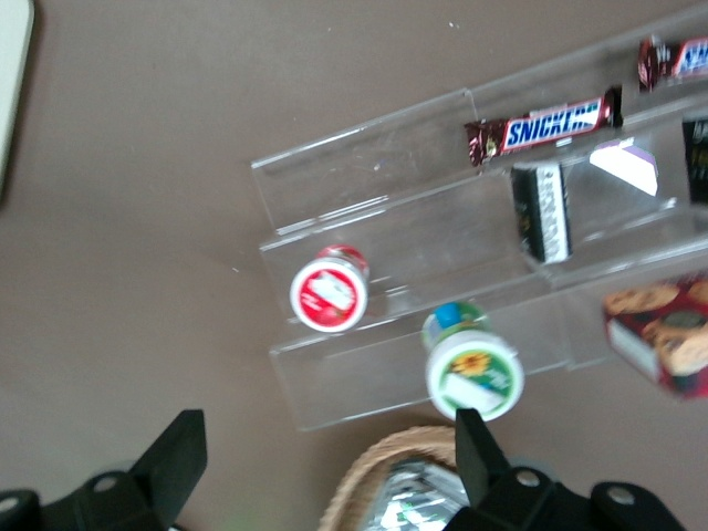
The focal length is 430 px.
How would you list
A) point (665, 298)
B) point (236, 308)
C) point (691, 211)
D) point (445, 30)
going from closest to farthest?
1. point (665, 298)
2. point (691, 211)
3. point (445, 30)
4. point (236, 308)

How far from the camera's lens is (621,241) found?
1.434 feet

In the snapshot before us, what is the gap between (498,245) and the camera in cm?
46.5

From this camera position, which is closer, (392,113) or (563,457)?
(392,113)

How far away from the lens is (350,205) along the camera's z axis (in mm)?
469

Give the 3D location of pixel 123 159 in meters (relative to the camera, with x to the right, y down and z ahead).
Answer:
(-0.265, -0.120, 0.476)

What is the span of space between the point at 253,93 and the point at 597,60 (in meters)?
0.351

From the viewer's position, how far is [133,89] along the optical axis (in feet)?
1.504

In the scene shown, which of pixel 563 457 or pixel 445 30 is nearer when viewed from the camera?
pixel 445 30

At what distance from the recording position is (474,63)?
1.410ft

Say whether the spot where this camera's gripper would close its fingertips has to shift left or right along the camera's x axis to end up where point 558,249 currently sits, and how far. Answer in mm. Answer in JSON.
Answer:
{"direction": "right", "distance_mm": 162}

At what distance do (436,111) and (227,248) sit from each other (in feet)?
0.904

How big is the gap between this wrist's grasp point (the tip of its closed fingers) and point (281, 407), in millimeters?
405

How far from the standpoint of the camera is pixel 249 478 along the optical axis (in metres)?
0.557

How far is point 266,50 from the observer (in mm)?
441

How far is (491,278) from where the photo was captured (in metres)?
0.474

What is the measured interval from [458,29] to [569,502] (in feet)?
1.452

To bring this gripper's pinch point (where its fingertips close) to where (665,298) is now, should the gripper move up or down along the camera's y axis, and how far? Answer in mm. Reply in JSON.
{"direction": "up", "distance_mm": 31}

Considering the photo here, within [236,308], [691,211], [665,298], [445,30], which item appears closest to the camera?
[665,298]

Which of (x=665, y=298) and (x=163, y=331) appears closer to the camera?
(x=665, y=298)

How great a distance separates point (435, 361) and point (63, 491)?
0.610 metres

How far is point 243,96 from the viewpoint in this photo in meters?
0.453

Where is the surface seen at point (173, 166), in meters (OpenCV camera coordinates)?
(-0.208, -0.111, 0.474)

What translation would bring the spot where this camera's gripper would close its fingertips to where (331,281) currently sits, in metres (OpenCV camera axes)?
(-0.010, -0.042, 0.155)

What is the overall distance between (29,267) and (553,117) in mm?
608

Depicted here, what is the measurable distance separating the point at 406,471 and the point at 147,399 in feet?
1.104

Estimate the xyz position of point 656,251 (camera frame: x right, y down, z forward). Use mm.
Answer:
(222, -11, 315)
